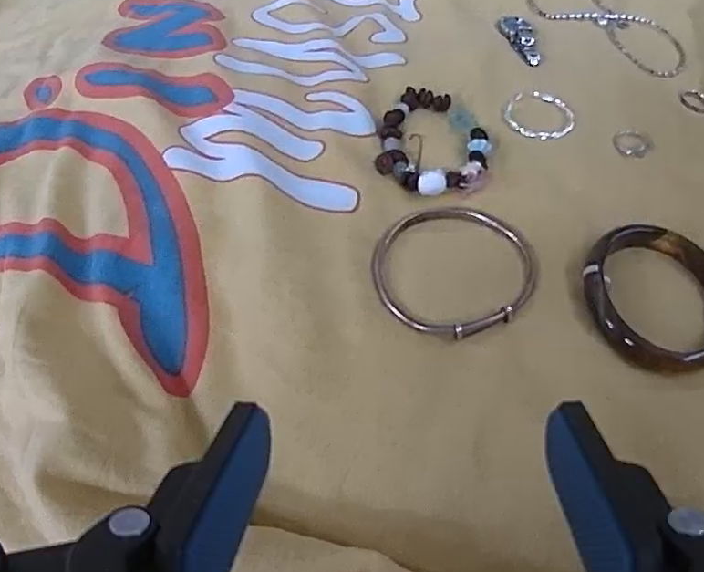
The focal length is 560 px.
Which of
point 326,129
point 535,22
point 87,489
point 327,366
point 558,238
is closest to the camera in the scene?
point 87,489

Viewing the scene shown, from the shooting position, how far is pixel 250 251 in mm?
247

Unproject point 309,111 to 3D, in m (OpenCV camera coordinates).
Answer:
(-0.024, -0.094, 0.295)

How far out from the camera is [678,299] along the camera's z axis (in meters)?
0.222

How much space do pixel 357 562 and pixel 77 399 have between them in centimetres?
12.4

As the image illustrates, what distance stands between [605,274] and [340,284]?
0.386 ft

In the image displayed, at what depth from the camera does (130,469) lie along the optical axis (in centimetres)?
19.0

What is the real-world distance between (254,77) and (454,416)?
227 millimetres

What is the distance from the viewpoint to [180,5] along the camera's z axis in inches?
15.28

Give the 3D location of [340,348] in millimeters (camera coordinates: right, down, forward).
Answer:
(-5, 25, 222)

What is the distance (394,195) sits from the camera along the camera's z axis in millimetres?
264

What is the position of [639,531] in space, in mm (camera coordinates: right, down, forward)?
(42, 37, 70)

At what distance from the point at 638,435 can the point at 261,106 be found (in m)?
0.249

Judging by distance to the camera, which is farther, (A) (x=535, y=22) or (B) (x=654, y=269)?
(A) (x=535, y=22)

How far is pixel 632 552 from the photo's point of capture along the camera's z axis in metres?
0.066

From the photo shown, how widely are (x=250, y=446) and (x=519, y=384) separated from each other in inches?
5.28

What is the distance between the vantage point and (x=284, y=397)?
0.697 feet

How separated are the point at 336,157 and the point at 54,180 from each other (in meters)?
0.165

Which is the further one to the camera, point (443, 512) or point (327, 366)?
point (327, 366)

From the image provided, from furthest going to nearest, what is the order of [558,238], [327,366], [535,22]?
[535,22] > [558,238] > [327,366]

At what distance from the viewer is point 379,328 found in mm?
226

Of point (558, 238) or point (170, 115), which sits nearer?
point (558, 238)

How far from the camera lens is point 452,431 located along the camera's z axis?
7.91 inches
